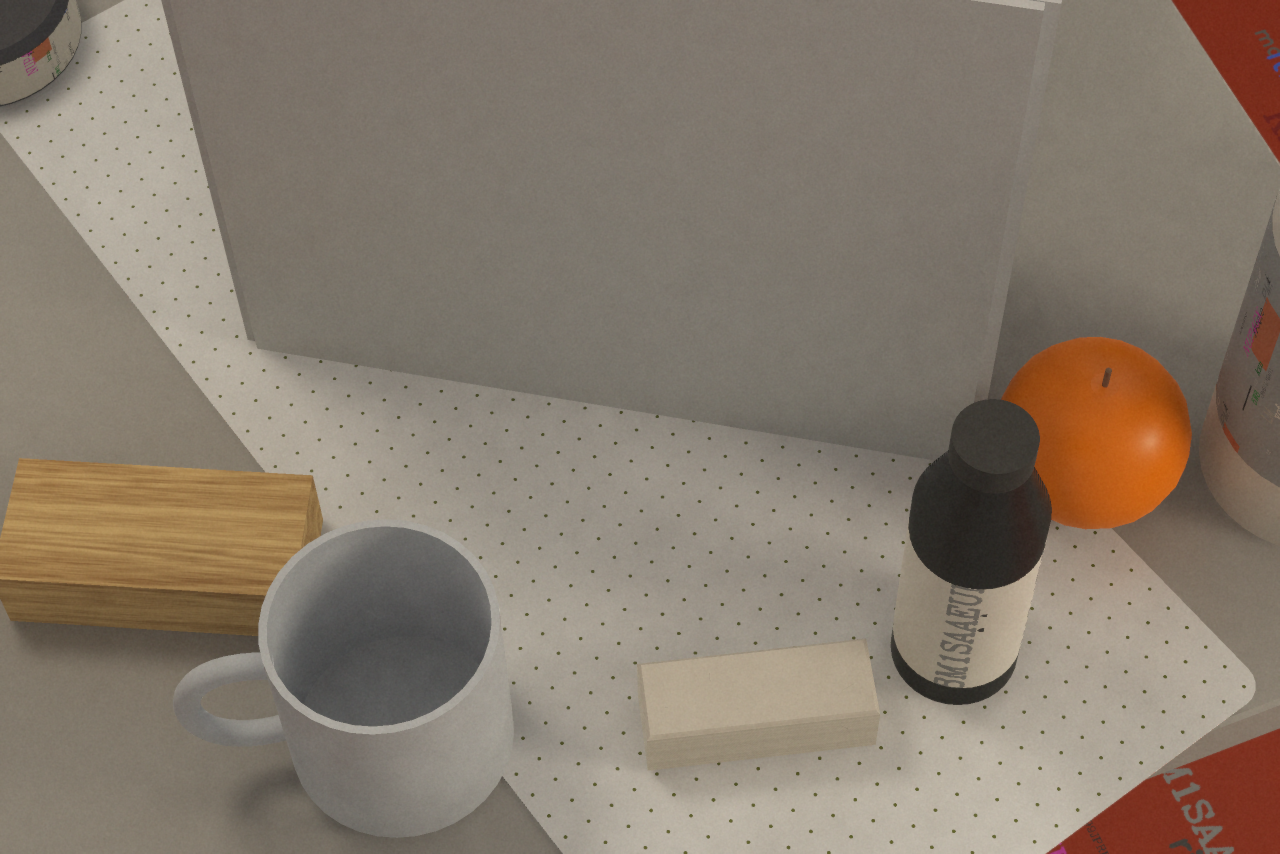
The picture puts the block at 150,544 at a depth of 100.2cm.
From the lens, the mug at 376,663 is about 100.8cm away.
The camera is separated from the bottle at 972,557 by 90.5cm.
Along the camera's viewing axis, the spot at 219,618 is 100.9cm out.
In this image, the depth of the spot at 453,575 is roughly 95.6cm.
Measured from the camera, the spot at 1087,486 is 99.2cm away.
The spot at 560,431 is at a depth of 106.8cm.
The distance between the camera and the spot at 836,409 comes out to 104.1cm.
